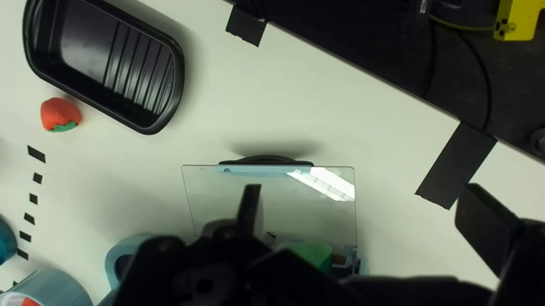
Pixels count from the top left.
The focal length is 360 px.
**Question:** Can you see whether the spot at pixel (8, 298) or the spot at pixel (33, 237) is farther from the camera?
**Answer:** The spot at pixel (33, 237), it's more distant.

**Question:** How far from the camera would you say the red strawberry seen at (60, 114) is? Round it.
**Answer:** That's 0.58 metres.

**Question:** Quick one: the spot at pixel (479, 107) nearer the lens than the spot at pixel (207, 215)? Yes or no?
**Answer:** no

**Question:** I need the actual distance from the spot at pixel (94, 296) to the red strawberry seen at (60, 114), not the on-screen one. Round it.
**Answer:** Approximately 0.41 metres.

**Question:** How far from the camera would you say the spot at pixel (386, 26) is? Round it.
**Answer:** Estimated at 1.17 metres.

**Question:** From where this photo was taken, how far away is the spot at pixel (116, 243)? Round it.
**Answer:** About 0.70 metres.

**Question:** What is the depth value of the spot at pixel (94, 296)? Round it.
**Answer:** I'd say 0.77 metres.

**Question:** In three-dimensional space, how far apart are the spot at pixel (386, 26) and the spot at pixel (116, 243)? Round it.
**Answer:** approx 1.00 metres

